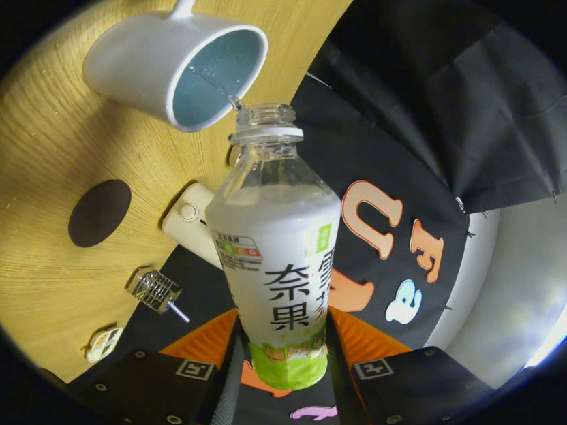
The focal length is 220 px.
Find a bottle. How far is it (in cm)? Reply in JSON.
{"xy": [281, 254], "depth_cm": 7.7}
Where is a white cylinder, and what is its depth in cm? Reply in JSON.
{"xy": [190, 223], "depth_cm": 36.0}
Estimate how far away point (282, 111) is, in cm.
8.0
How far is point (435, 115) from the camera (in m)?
0.76
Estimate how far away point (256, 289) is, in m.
0.09
